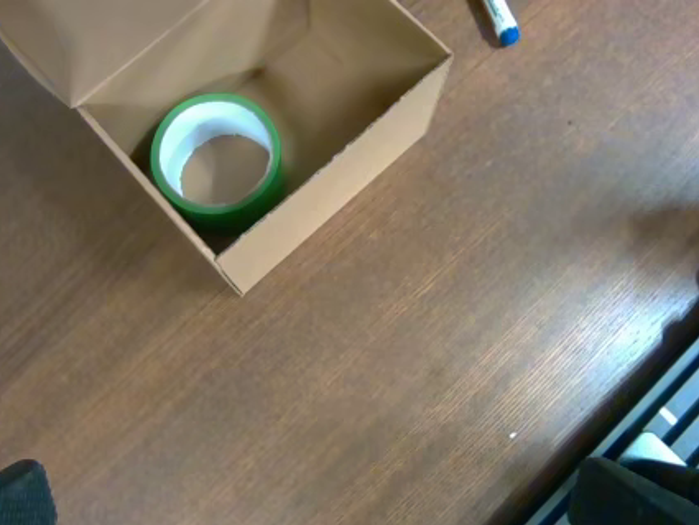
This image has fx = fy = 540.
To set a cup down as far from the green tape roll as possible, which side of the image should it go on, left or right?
Right.
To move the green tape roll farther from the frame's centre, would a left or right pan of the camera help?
Right.
